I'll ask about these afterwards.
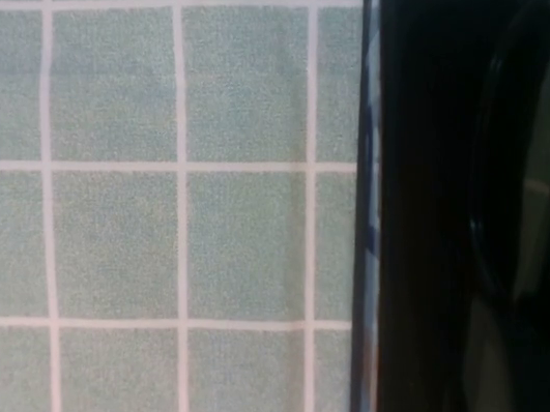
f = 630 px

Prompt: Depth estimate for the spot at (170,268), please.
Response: 22.2 cm.

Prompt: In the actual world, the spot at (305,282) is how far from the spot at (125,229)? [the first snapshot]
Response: 6.5 cm.

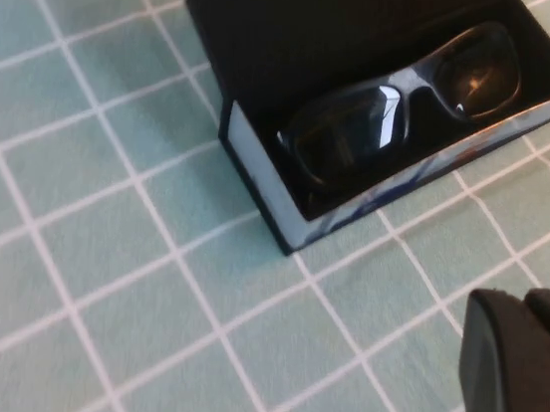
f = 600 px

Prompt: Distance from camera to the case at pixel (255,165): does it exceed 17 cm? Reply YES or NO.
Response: YES.

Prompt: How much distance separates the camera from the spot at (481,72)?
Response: 28.6 cm.

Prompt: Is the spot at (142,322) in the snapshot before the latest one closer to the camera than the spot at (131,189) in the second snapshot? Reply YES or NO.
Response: YES.

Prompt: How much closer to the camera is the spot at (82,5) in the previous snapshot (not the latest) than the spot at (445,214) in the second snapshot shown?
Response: 8.0 cm.

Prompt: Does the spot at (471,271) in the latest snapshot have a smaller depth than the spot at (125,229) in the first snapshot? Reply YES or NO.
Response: NO.

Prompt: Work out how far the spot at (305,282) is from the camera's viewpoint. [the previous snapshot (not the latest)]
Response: 22.0 cm.

